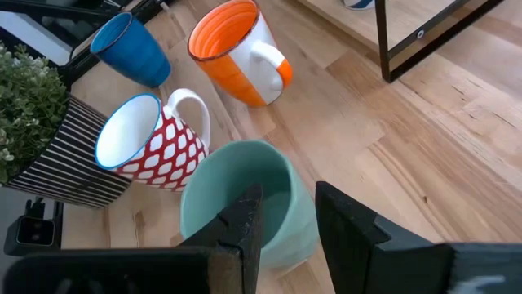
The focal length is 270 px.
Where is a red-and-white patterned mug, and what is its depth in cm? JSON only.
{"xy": [149, 148], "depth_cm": 23.5}
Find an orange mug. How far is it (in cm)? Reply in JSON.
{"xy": [234, 52], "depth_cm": 24.8}
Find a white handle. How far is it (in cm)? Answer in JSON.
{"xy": [182, 94], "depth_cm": 26.3}
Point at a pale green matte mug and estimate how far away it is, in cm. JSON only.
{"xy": [247, 162], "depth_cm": 21.6}
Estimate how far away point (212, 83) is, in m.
0.41
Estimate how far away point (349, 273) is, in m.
0.07
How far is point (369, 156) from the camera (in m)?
0.25
